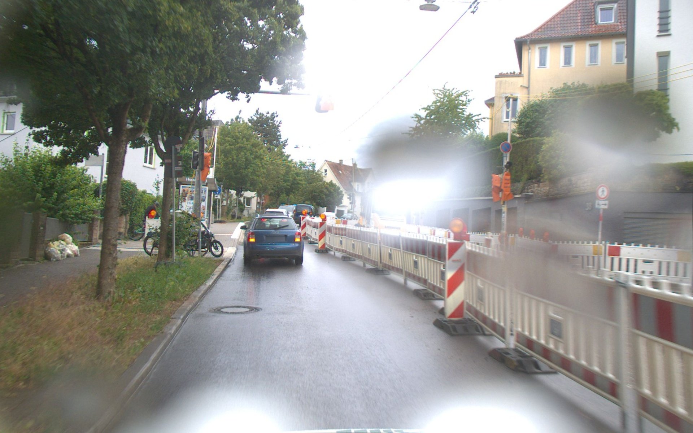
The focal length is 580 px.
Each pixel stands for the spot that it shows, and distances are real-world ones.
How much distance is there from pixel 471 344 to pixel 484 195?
2073 centimetres

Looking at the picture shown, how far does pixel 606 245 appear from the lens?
16.7 m

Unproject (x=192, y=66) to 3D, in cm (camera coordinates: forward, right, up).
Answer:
(1054, -288, 252)

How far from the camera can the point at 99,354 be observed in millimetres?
5788

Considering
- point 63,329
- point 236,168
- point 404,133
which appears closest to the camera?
point 63,329

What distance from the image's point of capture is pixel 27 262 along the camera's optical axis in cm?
1421

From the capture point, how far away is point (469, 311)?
313 inches

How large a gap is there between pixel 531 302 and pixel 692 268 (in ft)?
46.0

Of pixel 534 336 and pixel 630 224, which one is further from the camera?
pixel 630 224

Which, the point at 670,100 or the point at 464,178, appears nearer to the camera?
the point at 670,100

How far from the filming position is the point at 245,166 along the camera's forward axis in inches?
1898

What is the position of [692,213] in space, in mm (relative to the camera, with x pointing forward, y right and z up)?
(17497, 10212, -26)

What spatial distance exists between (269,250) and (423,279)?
561cm

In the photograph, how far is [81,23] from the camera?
5.40m

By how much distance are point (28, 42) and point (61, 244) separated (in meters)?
11.1

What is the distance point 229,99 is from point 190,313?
989 cm

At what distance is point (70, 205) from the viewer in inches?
692

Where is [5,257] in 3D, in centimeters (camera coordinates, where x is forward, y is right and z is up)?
(1330, -790, -98)

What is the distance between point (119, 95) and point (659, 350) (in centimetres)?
672

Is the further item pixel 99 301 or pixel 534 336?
pixel 99 301

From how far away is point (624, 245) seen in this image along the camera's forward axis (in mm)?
16536

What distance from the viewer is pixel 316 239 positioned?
26.7 meters

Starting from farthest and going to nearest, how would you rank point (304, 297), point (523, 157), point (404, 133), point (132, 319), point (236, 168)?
point (404, 133), point (236, 168), point (523, 157), point (304, 297), point (132, 319)
